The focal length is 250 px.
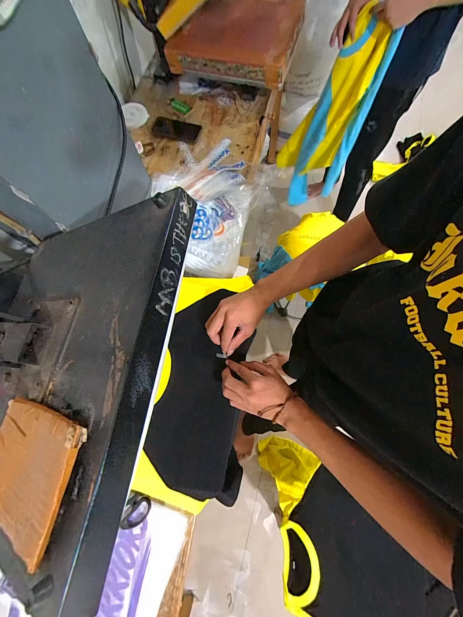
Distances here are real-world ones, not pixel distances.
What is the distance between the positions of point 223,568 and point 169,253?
4.634 feet

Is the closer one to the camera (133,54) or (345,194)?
(133,54)

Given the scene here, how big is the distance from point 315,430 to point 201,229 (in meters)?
0.565

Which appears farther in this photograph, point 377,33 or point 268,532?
point 268,532

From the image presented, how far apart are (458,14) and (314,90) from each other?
0.744 meters

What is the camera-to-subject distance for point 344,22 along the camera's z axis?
658mm

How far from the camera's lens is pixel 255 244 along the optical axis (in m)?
1.506

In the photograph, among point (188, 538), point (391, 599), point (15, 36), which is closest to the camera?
point (15, 36)

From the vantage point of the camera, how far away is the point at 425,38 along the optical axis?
0.661 m

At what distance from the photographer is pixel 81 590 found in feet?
0.641

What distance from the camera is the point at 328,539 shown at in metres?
0.688

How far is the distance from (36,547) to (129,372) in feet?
0.465

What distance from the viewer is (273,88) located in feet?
2.512

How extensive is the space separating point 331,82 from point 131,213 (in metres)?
0.886

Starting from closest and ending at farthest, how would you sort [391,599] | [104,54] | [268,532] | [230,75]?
[391,599] < [230,75] < [104,54] < [268,532]

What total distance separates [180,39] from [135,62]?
30.2 cm

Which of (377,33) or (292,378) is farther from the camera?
(292,378)

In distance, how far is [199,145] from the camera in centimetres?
82.9

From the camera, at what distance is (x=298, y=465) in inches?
31.42

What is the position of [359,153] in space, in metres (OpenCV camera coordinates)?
(0.526, -0.639, 0.992)

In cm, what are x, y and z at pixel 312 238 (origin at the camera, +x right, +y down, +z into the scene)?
(32.2, -27.6, 96.5)

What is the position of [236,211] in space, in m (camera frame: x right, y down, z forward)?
(0.017, -0.285, 0.723)

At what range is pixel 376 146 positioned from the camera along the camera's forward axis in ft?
3.226
